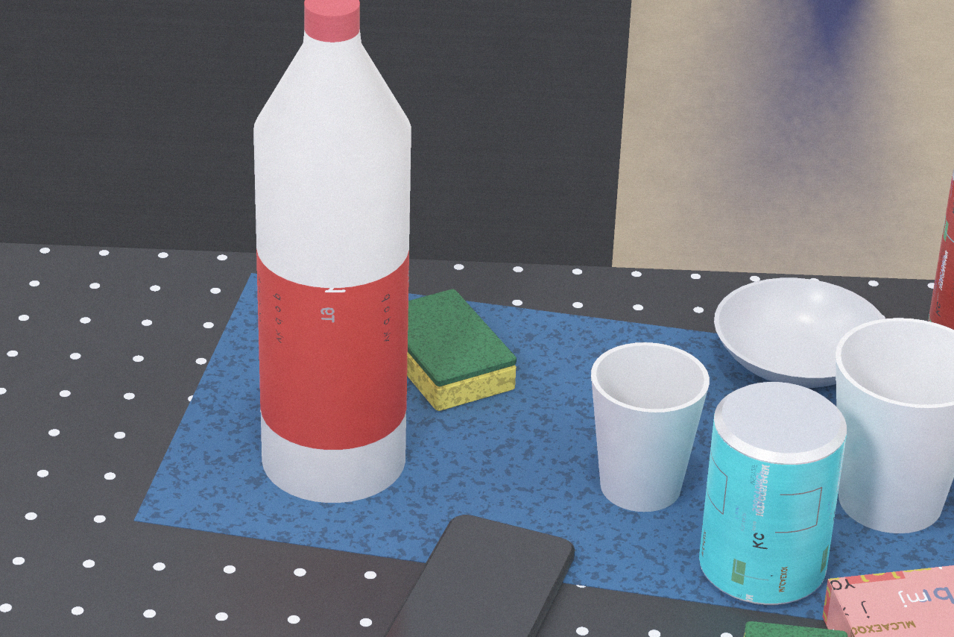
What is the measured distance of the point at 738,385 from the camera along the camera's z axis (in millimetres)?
1571

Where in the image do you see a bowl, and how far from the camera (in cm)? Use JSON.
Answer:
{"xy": [790, 327], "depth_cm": 161.8}

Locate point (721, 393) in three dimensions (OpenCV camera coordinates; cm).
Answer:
(15.7, 4.8, 156.3)

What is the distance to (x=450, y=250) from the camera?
2.855m

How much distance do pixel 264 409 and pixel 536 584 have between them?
0.645 feet

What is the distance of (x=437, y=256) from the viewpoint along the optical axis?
2.860 m

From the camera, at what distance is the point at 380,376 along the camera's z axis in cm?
142.0

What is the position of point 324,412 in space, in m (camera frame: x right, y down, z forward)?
(-0.089, 0.054, 1.422)

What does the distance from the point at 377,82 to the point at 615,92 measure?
4.627 feet

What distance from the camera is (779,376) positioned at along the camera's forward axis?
153.9cm

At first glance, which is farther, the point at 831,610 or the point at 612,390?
the point at 612,390

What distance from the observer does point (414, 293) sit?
1.647 m

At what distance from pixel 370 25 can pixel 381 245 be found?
1352 mm

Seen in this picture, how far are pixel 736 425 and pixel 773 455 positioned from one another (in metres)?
0.030

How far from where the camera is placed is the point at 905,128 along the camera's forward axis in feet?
11.173

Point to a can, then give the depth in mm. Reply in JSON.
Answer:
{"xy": [771, 492], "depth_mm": 1345}

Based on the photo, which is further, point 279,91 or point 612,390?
point 612,390

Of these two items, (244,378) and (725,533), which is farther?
(244,378)

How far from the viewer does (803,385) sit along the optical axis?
1545 mm
